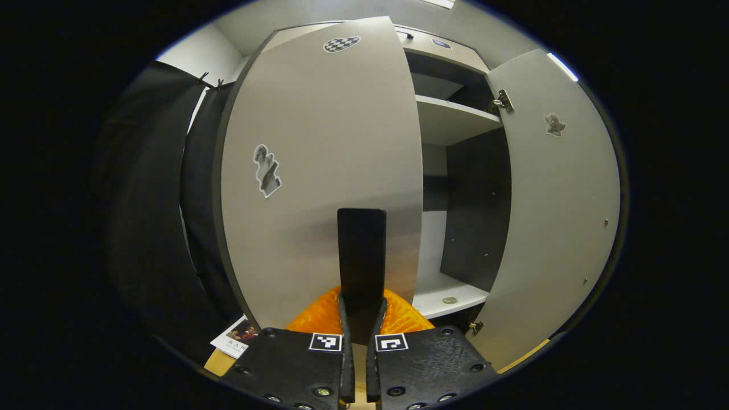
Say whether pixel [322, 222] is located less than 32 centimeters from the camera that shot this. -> Yes
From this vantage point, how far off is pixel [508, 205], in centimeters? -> Approximately 26.2 centimeters.
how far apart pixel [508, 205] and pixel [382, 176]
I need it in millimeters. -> Looks like 271 millimeters.
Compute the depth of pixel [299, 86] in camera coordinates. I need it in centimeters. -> The depth is 18.0 centimeters.
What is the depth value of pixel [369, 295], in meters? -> That's 0.119 meters.
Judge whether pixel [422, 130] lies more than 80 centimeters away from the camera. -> No
